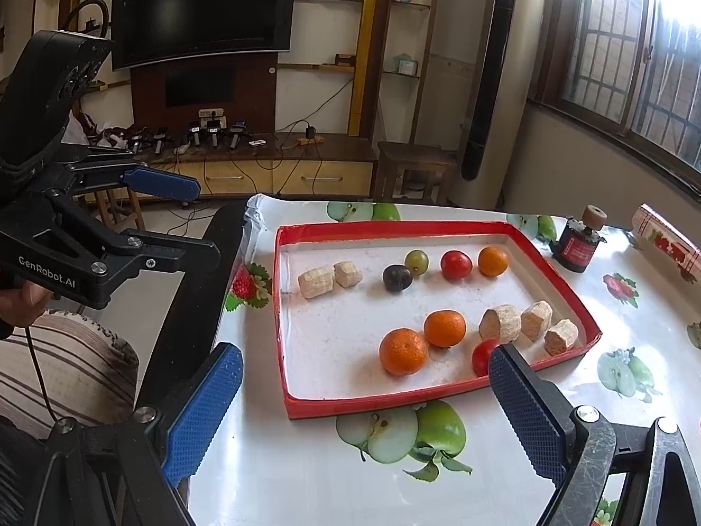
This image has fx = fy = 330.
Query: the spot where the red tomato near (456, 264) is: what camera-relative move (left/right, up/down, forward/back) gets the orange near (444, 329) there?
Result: 3.1 cm to the right, 4.9 cm up and 7.7 cm forward.
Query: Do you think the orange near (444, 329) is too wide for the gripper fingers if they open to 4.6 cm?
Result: No.
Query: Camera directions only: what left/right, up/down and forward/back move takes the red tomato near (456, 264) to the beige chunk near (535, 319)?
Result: 6.4 cm to the right, 5.0 cm down and 5.9 cm back.
